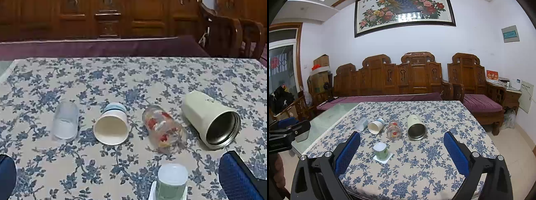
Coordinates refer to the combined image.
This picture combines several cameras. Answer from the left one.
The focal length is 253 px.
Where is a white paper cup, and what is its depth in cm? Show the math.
Pixel: (112, 124)
Endpoints: (94, 124), (129, 124)
Span in pixels = 129 - 94 = 35 px
Physical span ≈ 7.0 cm
Depth = focal length · physical span / span in pixels = 253 · 7.0 / 35 = 50.6 cm
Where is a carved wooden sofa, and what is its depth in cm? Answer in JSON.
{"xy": [77, 1], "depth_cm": 150.8}
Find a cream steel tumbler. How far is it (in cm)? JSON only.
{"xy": [210, 119], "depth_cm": 46.5}
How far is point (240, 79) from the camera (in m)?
0.79
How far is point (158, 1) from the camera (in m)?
1.51
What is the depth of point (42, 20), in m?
1.53
